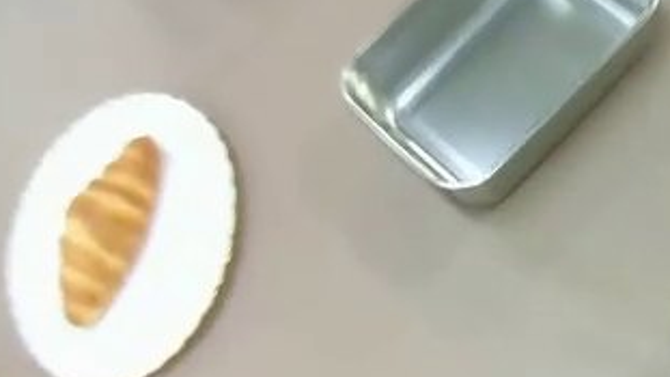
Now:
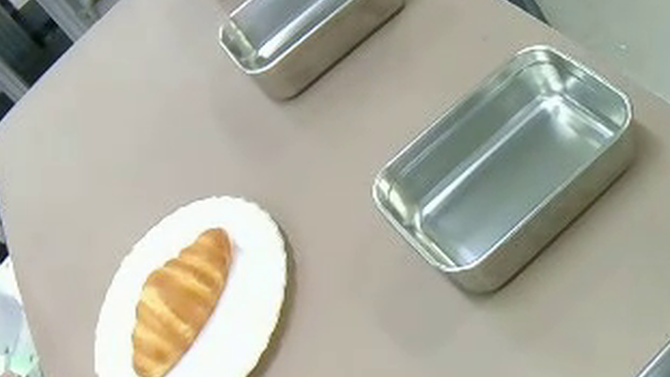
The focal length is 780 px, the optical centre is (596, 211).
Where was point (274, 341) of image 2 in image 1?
[229, 274]
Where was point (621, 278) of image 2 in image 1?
[647, 187]
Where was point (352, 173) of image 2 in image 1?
[303, 59]
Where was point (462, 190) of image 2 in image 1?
[442, 78]
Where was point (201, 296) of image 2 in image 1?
[131, 221]
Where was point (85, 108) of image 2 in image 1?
out of view
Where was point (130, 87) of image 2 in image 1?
out of view
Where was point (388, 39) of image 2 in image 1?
out of view
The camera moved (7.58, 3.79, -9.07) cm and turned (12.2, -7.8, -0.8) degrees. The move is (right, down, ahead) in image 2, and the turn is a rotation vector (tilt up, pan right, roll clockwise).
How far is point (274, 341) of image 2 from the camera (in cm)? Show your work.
Same point in image 1: (229, 274)
Lens distortion: too large to triangulate
Depth ≈ 58.6 cm
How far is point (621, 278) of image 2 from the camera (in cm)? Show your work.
Same point in image 1: (647, 187)
Lens distortion: small
Without the rotation = (647, 187) rotated by (-12.2, 7.8, 0.8) degrees = (757, 358)
Disparity in x = 757 - 621 = 136 px
Pixels from centre = 757 - 596 = 161 px
Depth = (focal length × move right - pixels from centre × move ahead) / disparity = (780 × 7.58 - 161 × (-9.07)) / 136 = (5912.4 - (-1460.27)) / 136 = 7372.67 / 136 = 54.2 cm
